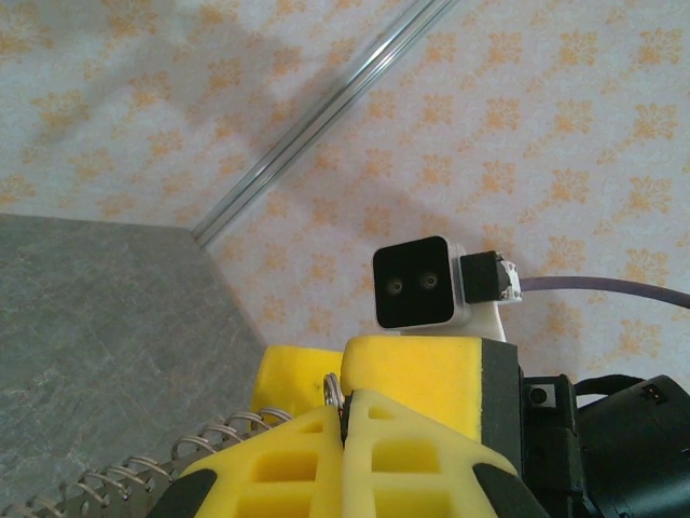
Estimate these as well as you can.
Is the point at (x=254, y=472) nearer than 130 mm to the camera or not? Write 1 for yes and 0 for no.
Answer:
1
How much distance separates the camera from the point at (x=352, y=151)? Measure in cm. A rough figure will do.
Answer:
71 cm.
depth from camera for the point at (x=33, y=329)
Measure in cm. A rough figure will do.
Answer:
Its depth is about 44 cm.
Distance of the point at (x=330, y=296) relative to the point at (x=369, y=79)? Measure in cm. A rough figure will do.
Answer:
That's roughly 36 cm.
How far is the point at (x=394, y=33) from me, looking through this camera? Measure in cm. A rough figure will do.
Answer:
The camera is 65 cm from the point at (x=394, y=33).
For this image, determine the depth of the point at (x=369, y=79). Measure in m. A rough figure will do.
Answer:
I'd estimate 0.68 m.
